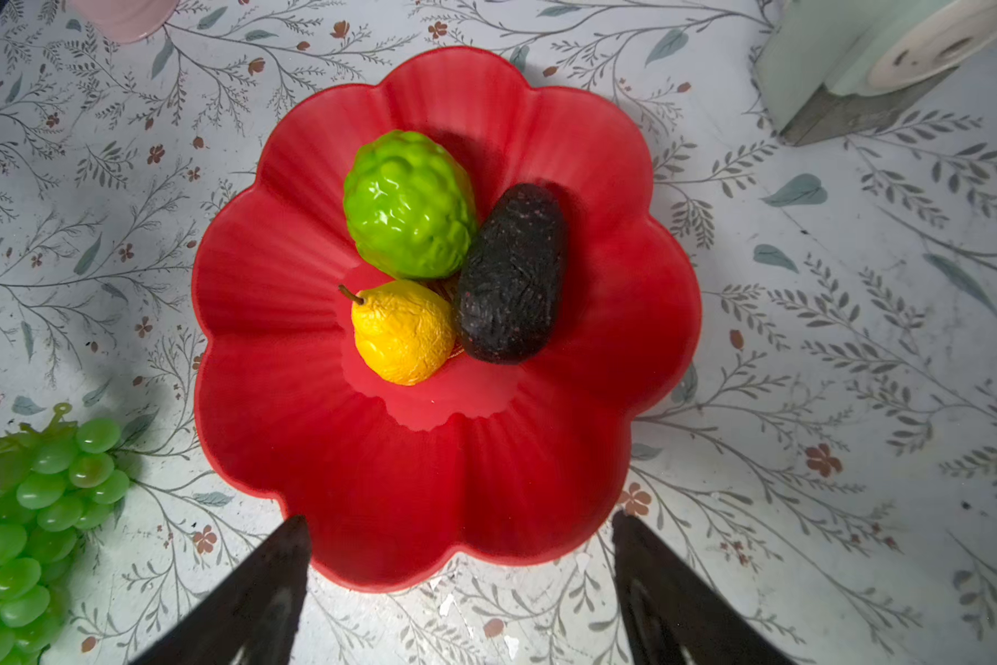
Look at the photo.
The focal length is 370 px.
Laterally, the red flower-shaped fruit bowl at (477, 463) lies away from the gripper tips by 0.9 cm to the right.
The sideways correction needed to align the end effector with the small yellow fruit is 2.8 cm to the left.
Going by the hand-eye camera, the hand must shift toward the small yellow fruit up.
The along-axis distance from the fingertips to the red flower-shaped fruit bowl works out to 8.1 cm.
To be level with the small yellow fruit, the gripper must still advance 9.8 cm.
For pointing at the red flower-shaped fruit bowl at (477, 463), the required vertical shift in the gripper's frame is down.
